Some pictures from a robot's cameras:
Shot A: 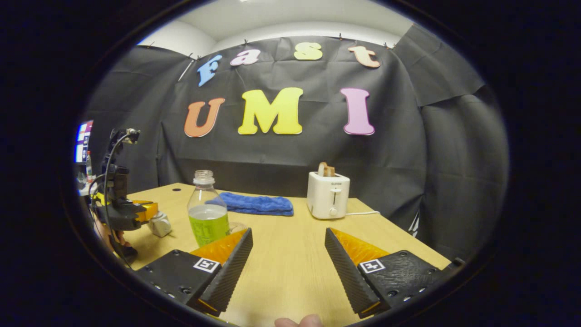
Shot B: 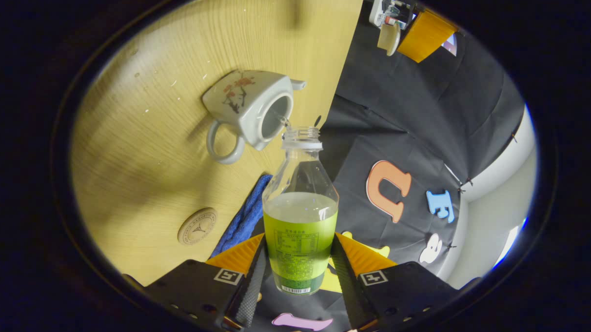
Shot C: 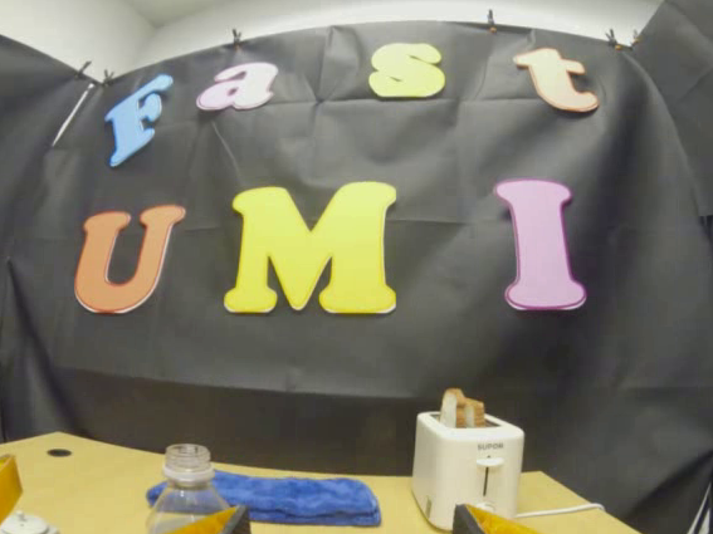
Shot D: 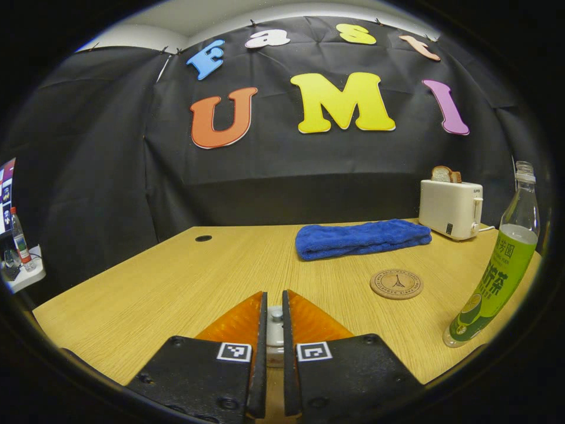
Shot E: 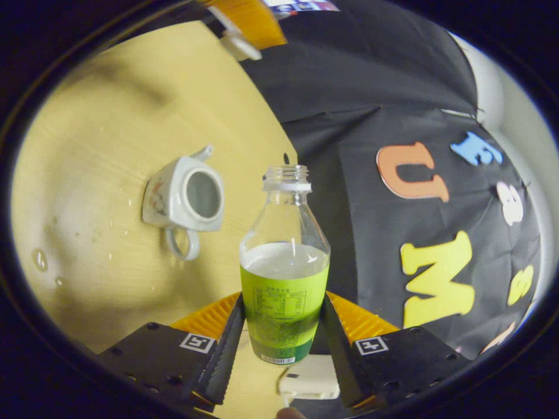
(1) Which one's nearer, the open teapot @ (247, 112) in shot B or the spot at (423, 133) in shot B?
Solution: The open teapot @ (247, 112) in shot B.
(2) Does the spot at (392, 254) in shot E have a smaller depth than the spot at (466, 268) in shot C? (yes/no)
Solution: Yes.
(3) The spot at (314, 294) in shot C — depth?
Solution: 781 millimetres.
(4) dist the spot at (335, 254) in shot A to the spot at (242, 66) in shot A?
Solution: 1207 millimetres.
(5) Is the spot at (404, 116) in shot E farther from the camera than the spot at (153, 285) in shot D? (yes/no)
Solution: Yes.
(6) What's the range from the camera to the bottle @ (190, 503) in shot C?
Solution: 175 millimetres.
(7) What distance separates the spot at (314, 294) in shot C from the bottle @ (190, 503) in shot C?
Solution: 612 millimetres.
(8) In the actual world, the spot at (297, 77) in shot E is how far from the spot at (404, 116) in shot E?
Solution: 639 millimetres.
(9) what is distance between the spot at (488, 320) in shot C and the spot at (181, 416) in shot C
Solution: 655 millimetres.
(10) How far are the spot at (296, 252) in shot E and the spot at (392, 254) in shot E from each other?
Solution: 553 millimetres.
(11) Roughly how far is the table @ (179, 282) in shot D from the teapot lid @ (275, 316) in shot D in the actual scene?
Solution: 257 millimetres.
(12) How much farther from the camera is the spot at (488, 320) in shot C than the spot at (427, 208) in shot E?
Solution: 181 millimetres.
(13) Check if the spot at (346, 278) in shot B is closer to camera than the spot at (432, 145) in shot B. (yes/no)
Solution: Yes.
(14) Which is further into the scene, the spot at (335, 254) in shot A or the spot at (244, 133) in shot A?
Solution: The spot at (244, 133) in shot A.
